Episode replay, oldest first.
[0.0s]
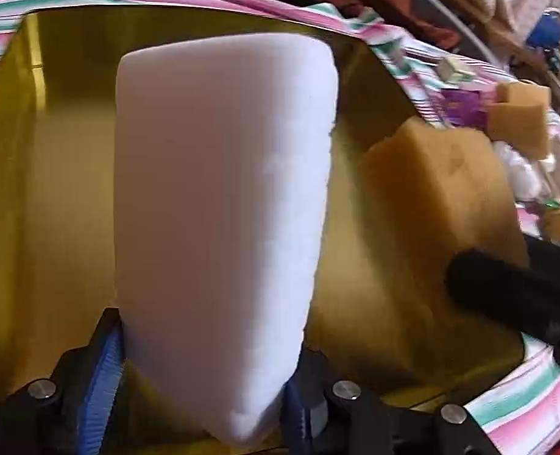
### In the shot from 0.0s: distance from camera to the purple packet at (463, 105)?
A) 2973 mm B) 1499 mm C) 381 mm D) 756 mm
C

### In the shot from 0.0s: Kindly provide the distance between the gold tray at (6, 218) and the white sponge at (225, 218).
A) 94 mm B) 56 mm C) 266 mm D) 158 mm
D

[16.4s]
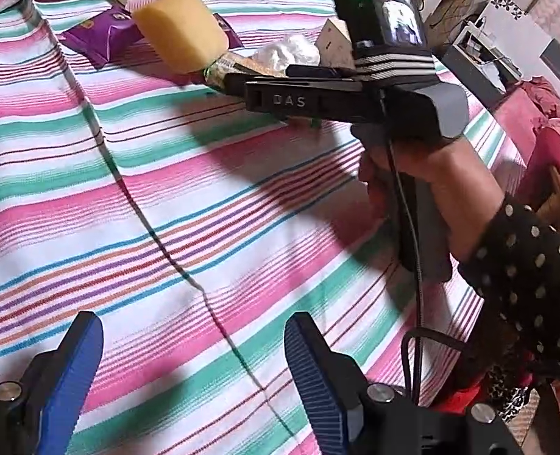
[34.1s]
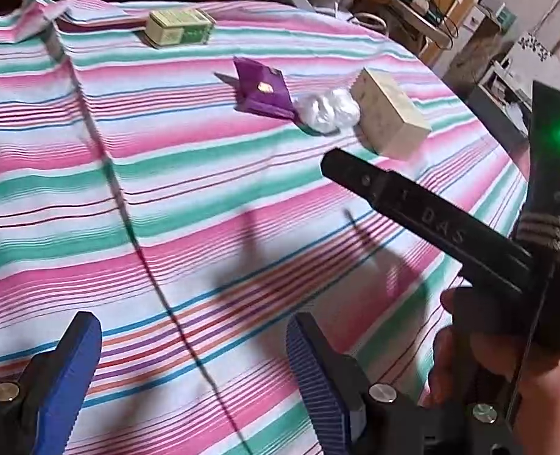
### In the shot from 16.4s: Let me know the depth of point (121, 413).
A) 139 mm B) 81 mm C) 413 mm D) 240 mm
A

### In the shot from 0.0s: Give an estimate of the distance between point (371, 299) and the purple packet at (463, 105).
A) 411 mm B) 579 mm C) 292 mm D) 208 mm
C

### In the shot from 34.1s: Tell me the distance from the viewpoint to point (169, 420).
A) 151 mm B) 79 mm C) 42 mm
A

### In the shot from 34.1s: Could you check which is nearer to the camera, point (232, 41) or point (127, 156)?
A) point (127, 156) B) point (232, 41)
A

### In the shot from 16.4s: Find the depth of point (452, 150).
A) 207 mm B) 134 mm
A

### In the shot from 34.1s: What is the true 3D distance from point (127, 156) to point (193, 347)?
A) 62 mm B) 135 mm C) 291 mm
B

